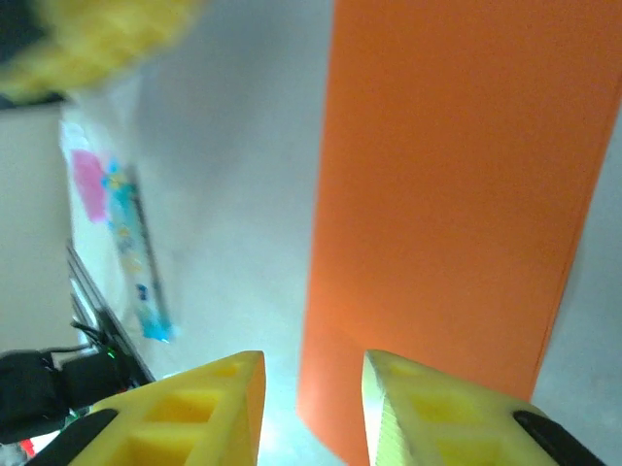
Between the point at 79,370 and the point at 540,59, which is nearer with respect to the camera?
the point at 540,59

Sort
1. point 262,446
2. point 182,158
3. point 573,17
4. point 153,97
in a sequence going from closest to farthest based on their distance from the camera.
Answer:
point 573,17, point 262,446, point 182,158, point 153,97

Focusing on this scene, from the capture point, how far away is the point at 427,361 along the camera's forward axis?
14.1cm

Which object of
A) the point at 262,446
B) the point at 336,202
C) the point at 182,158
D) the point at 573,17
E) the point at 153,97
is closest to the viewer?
the point at 573,17

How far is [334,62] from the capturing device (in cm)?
15.5

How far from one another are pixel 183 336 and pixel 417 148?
26.6 cm

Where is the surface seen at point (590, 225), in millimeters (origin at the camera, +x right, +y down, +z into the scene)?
(73, -2, 98)

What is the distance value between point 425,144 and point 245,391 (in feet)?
0.322

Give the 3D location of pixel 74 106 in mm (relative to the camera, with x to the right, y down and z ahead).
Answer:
(-312, -169, 502)

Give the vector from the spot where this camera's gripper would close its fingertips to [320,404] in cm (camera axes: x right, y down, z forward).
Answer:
(0.4, 5.4, 10.0)

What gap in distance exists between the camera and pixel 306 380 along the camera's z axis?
0.656ft

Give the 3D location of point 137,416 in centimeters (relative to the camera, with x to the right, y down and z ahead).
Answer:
(-2.8, 3.0, 6.2)

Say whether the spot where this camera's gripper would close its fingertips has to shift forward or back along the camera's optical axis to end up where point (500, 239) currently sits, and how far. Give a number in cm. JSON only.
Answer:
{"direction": "forward", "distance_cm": 2.1}

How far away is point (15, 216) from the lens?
60.5cm

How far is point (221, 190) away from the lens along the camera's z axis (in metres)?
0.238

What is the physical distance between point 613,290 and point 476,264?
0.035 metres

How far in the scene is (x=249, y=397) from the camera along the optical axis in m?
0.074

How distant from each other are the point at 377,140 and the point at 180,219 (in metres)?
0.195

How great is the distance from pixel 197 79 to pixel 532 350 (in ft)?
0.757

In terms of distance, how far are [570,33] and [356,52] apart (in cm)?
7.2

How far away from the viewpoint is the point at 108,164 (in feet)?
1.334

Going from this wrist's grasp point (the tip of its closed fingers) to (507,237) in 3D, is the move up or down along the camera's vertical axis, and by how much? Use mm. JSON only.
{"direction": "up", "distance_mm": 32}

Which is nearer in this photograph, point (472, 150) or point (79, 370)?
point (472, 150)

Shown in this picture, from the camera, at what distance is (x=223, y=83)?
0.721 ft

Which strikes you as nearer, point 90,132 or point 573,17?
point 573,17

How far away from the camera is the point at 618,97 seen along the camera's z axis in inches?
3.54

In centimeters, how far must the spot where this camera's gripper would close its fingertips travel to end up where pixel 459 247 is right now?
6.5
